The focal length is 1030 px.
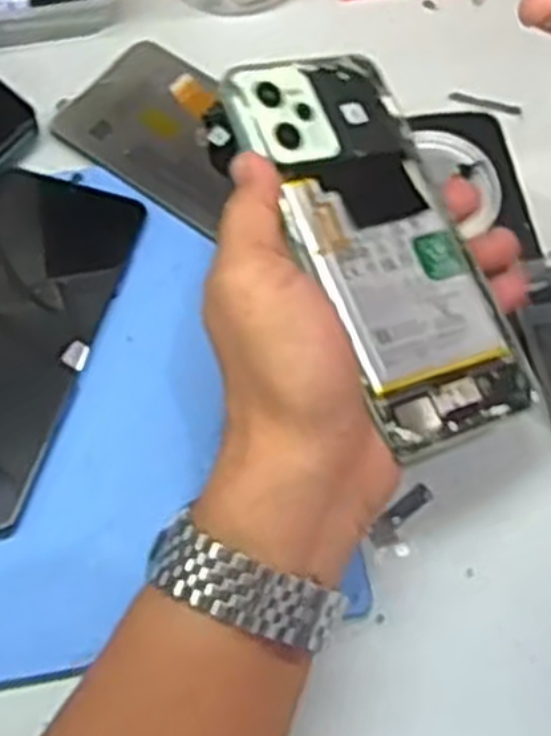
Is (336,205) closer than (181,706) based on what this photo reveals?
No

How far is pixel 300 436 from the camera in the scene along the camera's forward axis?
1.071 ft

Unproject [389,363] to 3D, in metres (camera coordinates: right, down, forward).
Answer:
(0.041, -0.002, 0.372)

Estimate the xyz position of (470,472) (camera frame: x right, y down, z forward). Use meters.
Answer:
(0.081, 0.043, 0.430)

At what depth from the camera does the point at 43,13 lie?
49.6 cm

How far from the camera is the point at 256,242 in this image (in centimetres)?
34.4

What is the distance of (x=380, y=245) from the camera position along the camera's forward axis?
0.389 meters

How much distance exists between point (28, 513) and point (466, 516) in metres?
0.175

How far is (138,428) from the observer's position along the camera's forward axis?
42.8 centimetres

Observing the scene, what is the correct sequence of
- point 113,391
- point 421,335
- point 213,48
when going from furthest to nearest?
point 213,48, point 113,391, point 421,335

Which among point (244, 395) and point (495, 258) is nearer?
point (244, 395)

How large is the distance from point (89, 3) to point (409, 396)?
27.3 cm

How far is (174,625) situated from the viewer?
32.5 cm

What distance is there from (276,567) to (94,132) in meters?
0.249

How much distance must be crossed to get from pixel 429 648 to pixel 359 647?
1.08 inches

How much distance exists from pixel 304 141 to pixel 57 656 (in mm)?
215

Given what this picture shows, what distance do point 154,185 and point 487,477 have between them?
19.9cm

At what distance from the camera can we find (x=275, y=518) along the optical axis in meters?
0.326

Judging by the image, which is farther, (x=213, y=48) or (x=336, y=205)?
(x=213, y=48)

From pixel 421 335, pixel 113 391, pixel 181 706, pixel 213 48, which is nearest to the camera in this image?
pixel 181 706

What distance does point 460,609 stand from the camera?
410mm

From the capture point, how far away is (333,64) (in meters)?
0.418

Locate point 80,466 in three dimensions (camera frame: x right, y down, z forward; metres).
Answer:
(-0.078, 0.039, 0.420)
